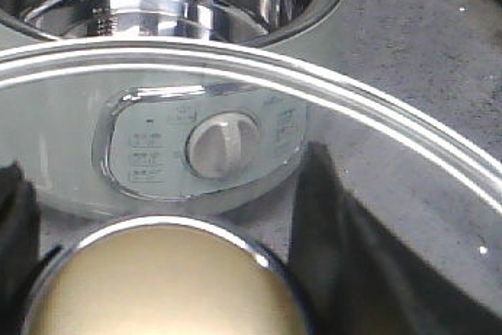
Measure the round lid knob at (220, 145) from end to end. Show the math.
Real size ≈ 3.6 cm
Endpoints: (187, 145), (256, 145)
Apparent size = 256 − 187 = 69 px
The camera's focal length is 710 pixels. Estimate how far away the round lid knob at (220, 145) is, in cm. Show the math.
Distance = focal length × real size ÷ apparent size = 710 × 3.6 ÷ 69 = 37.0 cm
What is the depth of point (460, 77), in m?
0.567
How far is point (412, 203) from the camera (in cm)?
45.3
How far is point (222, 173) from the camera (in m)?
0.365
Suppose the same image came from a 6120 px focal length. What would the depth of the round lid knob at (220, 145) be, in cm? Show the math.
Distance = focal length × real size ÷ apparent size = 6120 × 3.6 ÷ 69 = 319.3 cm
